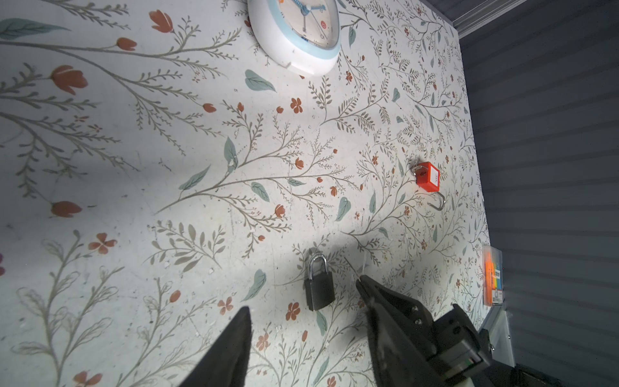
Q: Which object, the point at column 171, row 336 or the point at column 245, row 29, has more distance to the camera?
A) the point at column 171, row 336
B) the point at column 245, row 29
A: B
Q: Which object, the point at column 264, row 225 or the point at column 488, row 188, has more distance to the camera?
A) the point at column 488, row 188
B) the point at column 264, row 225
A: A
Q: Which object, the point at column 392, row 31 or the point at column 251, row 39, has more distance to the camera?
A) the point at column 392, row 31
B) the point at column 251, row 39
A: A
Q: What is the depth value of the point at column 217, row 73?
A) 7.4 inches
B) 4.2 inches
C) 13.2 inches
D) 2.4 inches
A: A
